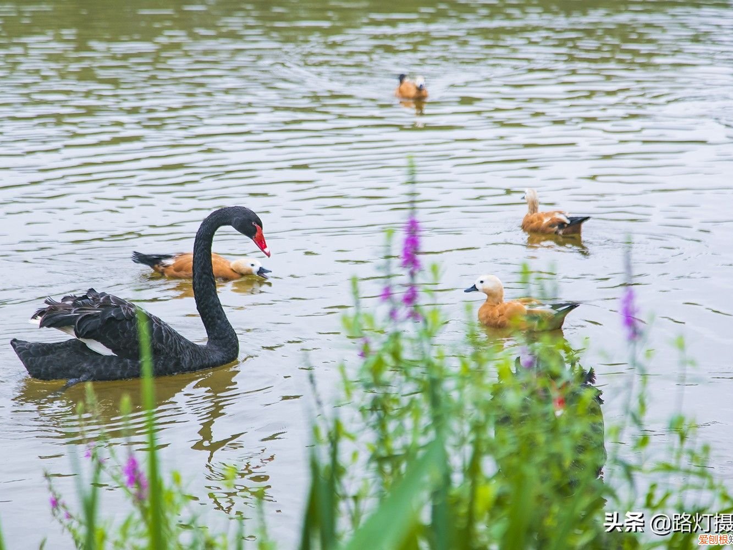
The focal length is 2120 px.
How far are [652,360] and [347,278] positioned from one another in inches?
191

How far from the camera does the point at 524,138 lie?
29242mm

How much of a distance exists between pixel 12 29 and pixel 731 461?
119ft

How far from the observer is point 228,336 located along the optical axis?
51.3 ft

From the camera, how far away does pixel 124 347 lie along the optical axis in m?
14.8

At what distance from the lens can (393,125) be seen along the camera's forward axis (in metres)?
31.7

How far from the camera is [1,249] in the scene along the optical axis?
2057 centimetres

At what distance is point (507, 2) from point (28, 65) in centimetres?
1967

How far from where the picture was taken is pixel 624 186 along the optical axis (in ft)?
81.0

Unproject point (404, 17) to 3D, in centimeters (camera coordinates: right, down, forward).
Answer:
(93, -621, 5125)

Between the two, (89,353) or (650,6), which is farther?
(650,6)

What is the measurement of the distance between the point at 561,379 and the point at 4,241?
48.8 ft

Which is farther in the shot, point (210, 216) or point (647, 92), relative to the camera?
point (647, 92)

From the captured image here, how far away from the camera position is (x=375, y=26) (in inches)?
1914

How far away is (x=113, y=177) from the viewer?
25475mm

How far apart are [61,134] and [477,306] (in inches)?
482

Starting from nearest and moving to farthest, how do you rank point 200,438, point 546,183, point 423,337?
point 423,337 < point 200,438 < point 546,183

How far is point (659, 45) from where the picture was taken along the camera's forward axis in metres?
43.6

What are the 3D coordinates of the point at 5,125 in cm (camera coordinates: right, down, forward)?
(-518, -215, 3044)

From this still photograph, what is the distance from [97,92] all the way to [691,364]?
2846cm

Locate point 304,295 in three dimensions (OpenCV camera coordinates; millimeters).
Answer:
(-536, 178, 18295)

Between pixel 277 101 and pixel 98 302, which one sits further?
pixel 277 101

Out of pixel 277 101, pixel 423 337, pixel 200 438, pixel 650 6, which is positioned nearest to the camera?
pixel 423 337
